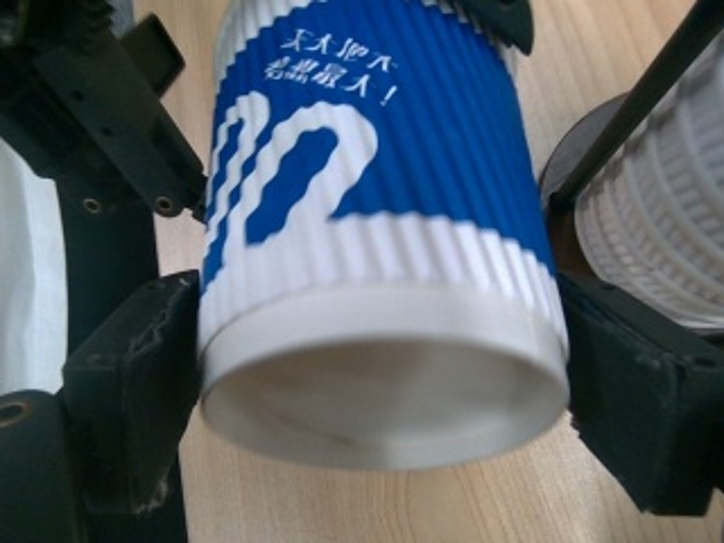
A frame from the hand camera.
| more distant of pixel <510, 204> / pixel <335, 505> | pixel <335, 505> |
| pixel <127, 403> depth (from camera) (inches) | 2.4 |
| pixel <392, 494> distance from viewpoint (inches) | 7.4 |
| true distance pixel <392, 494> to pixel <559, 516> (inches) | 2.4 |
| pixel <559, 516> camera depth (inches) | 7.1 |
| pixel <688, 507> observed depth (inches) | 2.8 |
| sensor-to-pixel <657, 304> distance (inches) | 6.6 |
